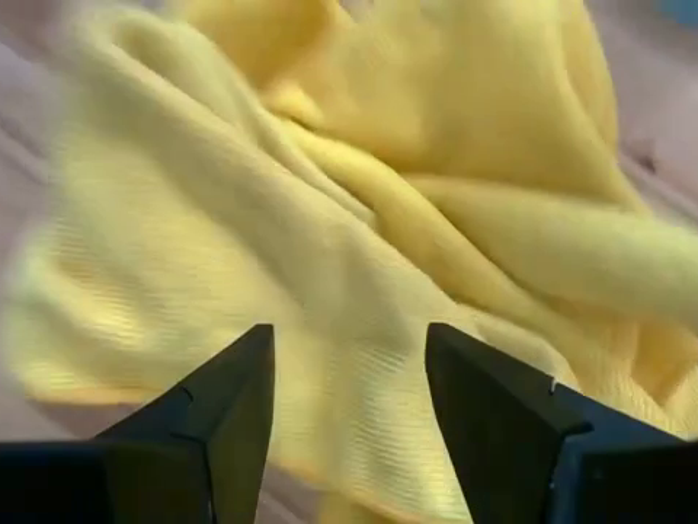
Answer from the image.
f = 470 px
- distance camera to the surface at [258, 345]: 0.089 m
- the surface at [122, 379] camera range: 0.140 m
- the surface at [5, 149] camera depth: 0.262 m
- the surface at [255, 280] distance from viewpoint: 0.143 m
